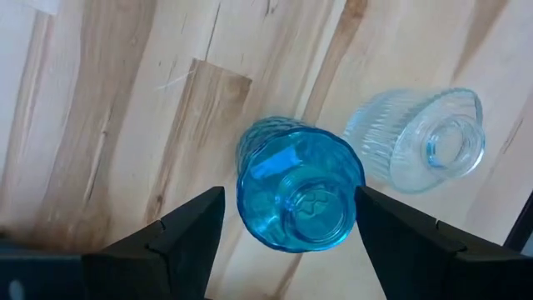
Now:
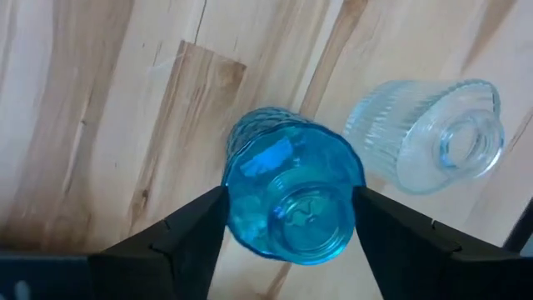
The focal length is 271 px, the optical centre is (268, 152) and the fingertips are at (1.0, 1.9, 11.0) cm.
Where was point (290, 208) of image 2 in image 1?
[299, 201]
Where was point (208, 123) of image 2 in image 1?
[218, 133]
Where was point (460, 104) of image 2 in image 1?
[444, 110]
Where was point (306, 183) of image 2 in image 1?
[313, 179]
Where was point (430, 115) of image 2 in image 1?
[417, 121]
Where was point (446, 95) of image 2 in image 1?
[432, 102]
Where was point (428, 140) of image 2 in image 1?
[417, 143]
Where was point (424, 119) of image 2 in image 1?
[412, 124]
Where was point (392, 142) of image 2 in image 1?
[385, 147]
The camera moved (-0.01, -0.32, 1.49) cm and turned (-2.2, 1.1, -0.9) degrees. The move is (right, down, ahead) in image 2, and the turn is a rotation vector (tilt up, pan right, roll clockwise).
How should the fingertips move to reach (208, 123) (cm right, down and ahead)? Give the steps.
Same point in image 1: (218, 133)
Lens distortion: small
With the camera's turn undone = (218, 133) rotated by (2.2, -1.1, 0.9) degrees = (213, 122)
Parallax in x = 213 - 208 = 5 px, too small to triangulate
Depth: about 18.4 cm
Right of the camera = (x - centre x) * depth / focal length = (208 - 268) * 18.4 / 271 = -4.1 cm
Down from the camera = (y - centre y) * depth / focal length = (123 - 152) * 18.4 / 271 = -2.0 cm
From the fingertips = (right, down, depth) - fingertips = (-4.1, -2.0, 18.4) - (1.0, 1.9, 11.0) = (-5.1, -3.9, 7.4) cm
Would the fingertips close on that exact spot? no
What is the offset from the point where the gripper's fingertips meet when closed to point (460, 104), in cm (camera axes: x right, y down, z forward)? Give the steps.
Same point in image 1: (444, 110)
Lens distortion: small
With the camera's turn undone = (444, 110) rotated by (2.2, -1.1, 0.9) degrees = (439, 103)
Parallax in x = 439 - 460 = -21 px
Pixels from centre = 439 - 268 = 171 px
Depth = (focal length * move right - pixels from centre * move ahead) / parallax = (271 * (-0.01) - 171 * 1.49) / (-21) = (-2.71 - 254.79) / (-21) = -257.5 / (-21) = 12.3 cm
Right of the camera = (x - centre x) * depth / focal length = (460 - 268) * 12.3 / 271 = 8.7 cm
Down from the camera = (y - centre y) * depth / focal length = (104 - 152) * 12.3 / 271 = -2.2 cm
From the fingertips = (right, down, depth) - fingertips = (8.7, -2.2, 12.3) - (1.0, 1.9, 11.0) = (7.7, -4.1, 1.3) cm
Would the fingertips close on that exact spot? no
